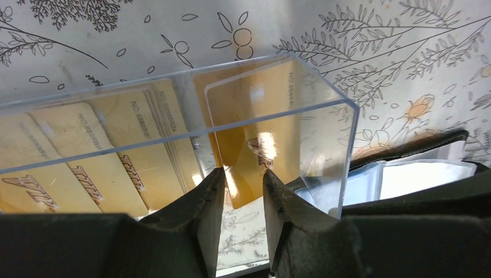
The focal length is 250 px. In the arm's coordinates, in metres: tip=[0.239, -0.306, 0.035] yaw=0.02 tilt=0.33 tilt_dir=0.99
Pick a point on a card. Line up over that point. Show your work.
Card: pixel (69, 124)
Going straight down, the gripper lands at: (239, 158)
Offset right in the image: about -0.088 m
Offset up in the image: about 0.034 m
Image right, in the arm's axes = (cos(yaw), sin(yaw)) = (cos(0.02), sin(0.02)) = (1.000, 0.020)
Image up, in the arm's axes = (-sin(yaw), cos(yaw)) = (-0.020, 1.000)
Move = offset right * image right + offset up * image up = -0.088 * (1.000, 0.020) + 0.034 * (-0.020, 1.000) = (-0.089, 0.032) m
New position = tip + move = (0.239, -0.306) + (-0.089, 0.032) = (0.150, -0.274) m
Length of the move = sqrt((-0.089)^2 + 0.032^2) = 0.095 m
Lined up to begin with (within 0.02 m)? 0.095 >= 0.02, so no
